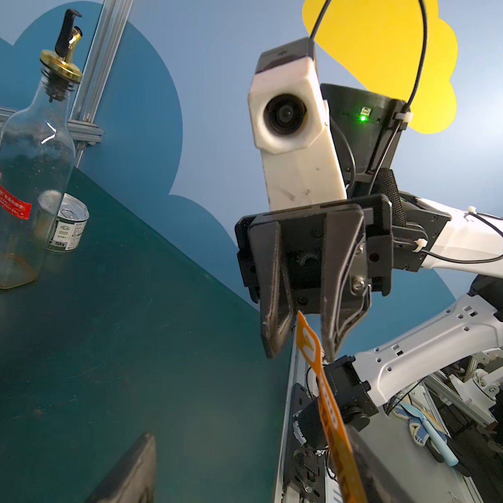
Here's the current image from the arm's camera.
In the gripper's frame, the red label at x=15, y=206 sits relative to its pointing line, up or down, at 1.3 cm up.
In the pointing direction, the distance still to close between the jaws and the red label at x=15, y=206 is 23.5 cm.
The left/right displacement of the red label at x=15, y=206 relative to the tool tip is 24.8 cm left.
